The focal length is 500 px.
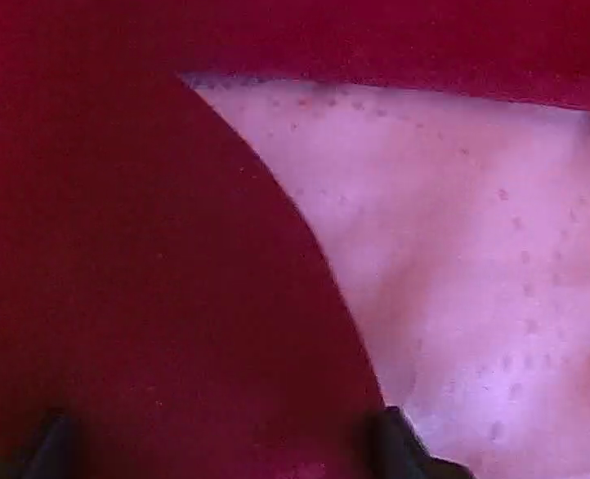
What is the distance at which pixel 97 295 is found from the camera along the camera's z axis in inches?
4.85

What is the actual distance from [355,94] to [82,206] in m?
0.12

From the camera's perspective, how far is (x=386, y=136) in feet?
0.61

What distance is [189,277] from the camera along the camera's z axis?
0.442 feet

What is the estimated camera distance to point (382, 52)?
19.2cm

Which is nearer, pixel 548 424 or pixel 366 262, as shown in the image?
pixel 548 424

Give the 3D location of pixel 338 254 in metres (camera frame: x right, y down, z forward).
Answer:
(0.014, 0.005, 0.165)

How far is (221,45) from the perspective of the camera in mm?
206

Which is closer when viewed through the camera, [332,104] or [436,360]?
[436,360]

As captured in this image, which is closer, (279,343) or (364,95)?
(279,343)

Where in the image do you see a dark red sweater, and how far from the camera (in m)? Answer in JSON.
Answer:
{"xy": [89, 250], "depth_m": 0.129}

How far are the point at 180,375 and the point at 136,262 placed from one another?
0.03 metres

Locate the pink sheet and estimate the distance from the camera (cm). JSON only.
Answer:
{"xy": [589, 317], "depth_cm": 14.0}

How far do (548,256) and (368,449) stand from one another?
0.289ft

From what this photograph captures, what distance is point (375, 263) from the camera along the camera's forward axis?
0.529ft

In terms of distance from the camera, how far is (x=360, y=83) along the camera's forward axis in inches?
7.90

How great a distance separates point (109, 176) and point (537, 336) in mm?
140

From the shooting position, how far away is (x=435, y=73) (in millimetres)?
188

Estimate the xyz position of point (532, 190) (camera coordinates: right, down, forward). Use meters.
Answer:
(0.085, -0.019, 0.165)
